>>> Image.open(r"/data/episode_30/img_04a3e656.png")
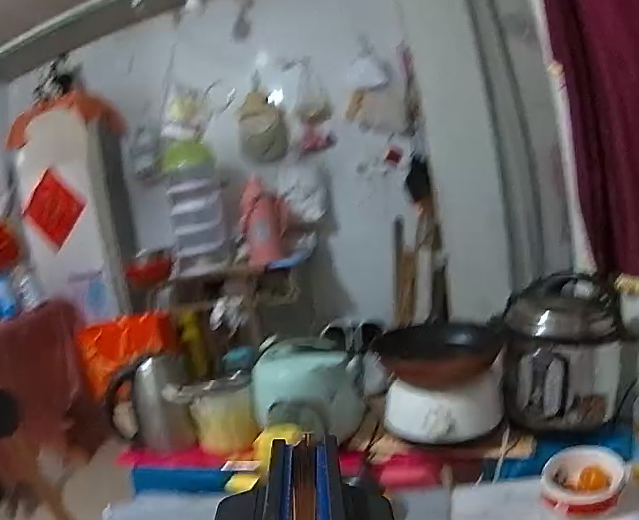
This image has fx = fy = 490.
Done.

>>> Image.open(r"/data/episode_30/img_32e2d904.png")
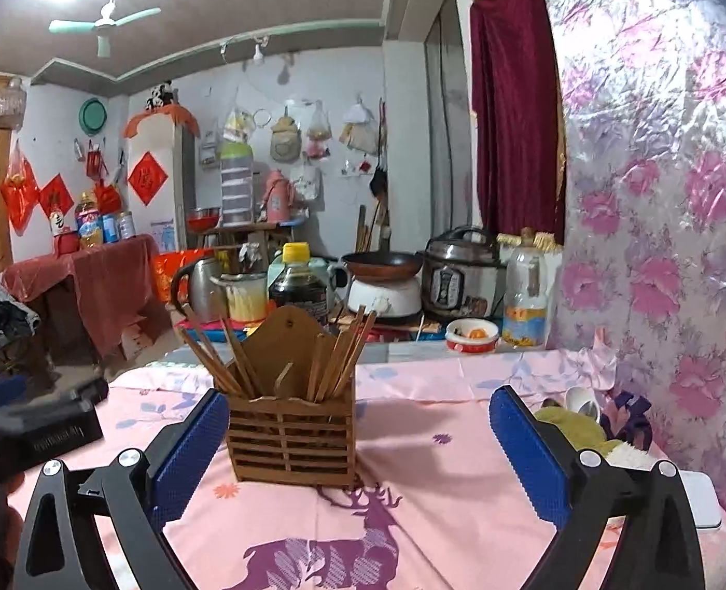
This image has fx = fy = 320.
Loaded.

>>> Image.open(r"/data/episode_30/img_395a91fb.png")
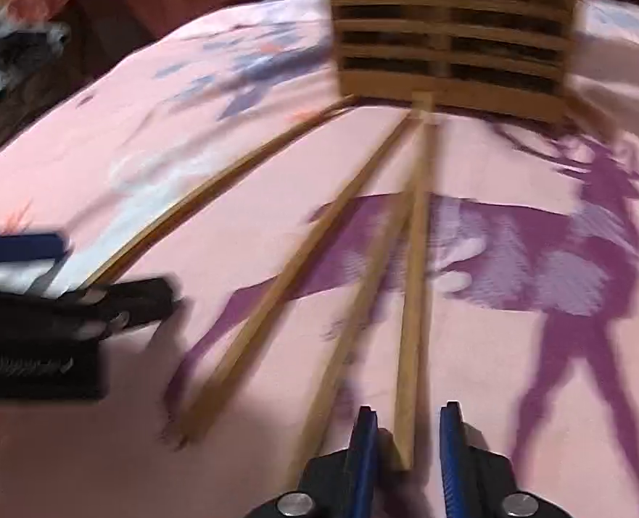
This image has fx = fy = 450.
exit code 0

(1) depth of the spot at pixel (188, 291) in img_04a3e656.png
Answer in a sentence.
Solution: The camera is separated from the spot at pixel (188, 291) in img_04a3e656.png by 229 cm.
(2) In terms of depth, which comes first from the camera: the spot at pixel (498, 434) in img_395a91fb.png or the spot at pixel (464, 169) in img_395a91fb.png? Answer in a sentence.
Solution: Depth-wise, of the spot at pixel (498, 434) in img_395a91fb.png and the spot at pixel (464, 169) in img_395a91fb.png, the nearer is the spot at pixel (498, 434) in img_395a91fb.png.
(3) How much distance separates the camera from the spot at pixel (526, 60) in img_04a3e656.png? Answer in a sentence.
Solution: The spot at pixel (526, 60) in img_04a3e656.png sits 202 cm from the camera.
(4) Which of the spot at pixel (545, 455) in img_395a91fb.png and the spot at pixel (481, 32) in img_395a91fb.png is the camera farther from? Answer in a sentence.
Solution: Comparing the spot at pixel (545, 455) in img_395a91fb.png with the spot at pixel (481, 32) in img_395a91fb.png, the object at greater depth is the spot at pixel (481, 32) in img_395a91fb.png.
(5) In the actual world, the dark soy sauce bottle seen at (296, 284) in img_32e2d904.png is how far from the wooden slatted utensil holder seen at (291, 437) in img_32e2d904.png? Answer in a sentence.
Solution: The distance of the dark soy sauce bottle seen at (296, 284) in img_32e2d904.png from the wooden slatted utensil holder seen at (291, 437) in img_32e2d904.png is about 18 cm.
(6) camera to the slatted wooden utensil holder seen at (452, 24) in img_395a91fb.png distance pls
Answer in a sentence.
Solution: In camera coordinates, the slatted wooden utensil holder seen at (452, 24) in img_395a91fb.png has a depth of 21 cm.
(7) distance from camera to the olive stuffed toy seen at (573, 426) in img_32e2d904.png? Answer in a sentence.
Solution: Measured from the camera, the olive stuffed toy seen at (573, 426) in img_32e2d904.png is 29 cm away.
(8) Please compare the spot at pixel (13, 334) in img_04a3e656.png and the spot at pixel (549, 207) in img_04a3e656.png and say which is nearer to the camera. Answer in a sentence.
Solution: In the comparison between the spot at pixel (13, 334) in img_04a3e656.png and the spot at pixel (549, 207) in img_04a3e656.png, the closer to the camera is the spot at pixel (13, 334) in img_04a3e656.png.
